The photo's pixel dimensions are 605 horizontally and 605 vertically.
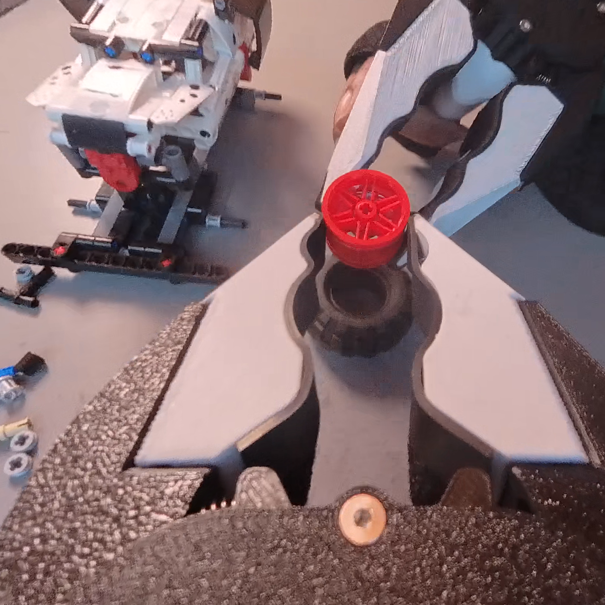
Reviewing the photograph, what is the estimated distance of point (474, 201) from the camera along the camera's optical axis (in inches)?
5.89

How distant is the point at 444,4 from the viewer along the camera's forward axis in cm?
14.7

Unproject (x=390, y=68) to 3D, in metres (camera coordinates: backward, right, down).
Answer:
(-0.146, 0.035, -0.092)

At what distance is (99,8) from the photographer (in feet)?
0.669

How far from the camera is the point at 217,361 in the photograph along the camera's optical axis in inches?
3.36

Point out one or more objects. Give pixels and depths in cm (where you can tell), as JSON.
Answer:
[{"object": "tabletop", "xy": [575, 326]}, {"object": "black tyre", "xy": [359, 308], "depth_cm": 19.4}]

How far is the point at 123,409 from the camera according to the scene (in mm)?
79

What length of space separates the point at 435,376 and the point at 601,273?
0.214 metres

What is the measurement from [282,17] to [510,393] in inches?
16.63

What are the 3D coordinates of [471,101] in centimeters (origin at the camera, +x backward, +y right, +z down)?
(-18.0, 8.4, -10.0)

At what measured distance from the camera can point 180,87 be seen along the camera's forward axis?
195 millimetres

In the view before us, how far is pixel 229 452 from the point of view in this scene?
69 mm

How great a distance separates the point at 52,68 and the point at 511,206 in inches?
13.69

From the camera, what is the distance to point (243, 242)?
0.779ft
